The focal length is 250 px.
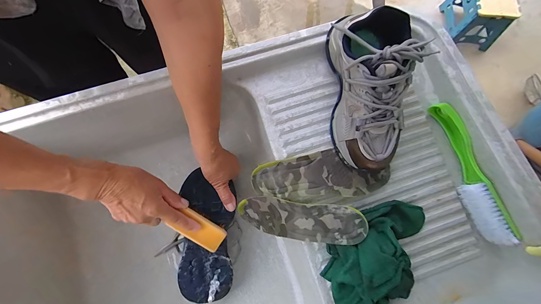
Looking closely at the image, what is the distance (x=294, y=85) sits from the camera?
0.417 meters

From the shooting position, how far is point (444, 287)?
384 millimetres

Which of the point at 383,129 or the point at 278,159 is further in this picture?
the point at 278,159

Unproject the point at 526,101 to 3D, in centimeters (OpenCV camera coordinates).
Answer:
(141.7, -27.8, 135.6)

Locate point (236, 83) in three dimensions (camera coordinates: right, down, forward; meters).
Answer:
(-0.057, -0.116, 0.413)

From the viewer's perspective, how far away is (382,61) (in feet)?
1.016

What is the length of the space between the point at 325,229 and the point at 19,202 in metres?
0.495

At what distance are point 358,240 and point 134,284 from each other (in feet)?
1.464

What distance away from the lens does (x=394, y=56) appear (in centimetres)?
30.8

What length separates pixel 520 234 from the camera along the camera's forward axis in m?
0.364

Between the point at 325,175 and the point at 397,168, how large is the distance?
12.9 centimetres

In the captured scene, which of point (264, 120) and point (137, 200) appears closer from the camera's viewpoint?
point (137, 200)

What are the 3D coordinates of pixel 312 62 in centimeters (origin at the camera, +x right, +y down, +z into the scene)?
(7.3, -15.6, 42.6)

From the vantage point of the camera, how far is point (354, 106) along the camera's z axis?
0.343m

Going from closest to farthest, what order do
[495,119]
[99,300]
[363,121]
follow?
1. [363,121]
2. [495,119]
3. [99,300]

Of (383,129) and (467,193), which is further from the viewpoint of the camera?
(467,193)

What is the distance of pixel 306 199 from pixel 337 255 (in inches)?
3.67

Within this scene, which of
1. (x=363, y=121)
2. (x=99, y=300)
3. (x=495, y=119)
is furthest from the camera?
(x=99, y=300)

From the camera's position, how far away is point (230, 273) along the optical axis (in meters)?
0.455

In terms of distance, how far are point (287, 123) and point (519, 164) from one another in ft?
1.142

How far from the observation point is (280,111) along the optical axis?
1.333 feet

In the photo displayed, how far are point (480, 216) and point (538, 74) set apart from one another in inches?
57.94

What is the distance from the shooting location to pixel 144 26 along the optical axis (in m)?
0.398
